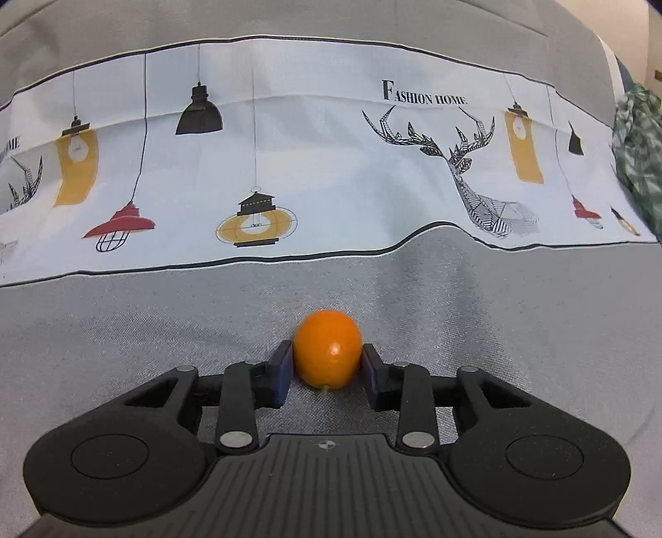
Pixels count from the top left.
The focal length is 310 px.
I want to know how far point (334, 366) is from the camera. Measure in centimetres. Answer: 12.6 centimetres
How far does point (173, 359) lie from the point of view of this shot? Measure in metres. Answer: 0.152 metres
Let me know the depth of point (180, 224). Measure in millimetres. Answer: 247 millimetres
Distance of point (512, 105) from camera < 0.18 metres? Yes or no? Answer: no
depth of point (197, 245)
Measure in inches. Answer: 8.9 inches
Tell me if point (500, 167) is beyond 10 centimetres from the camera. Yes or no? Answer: yes
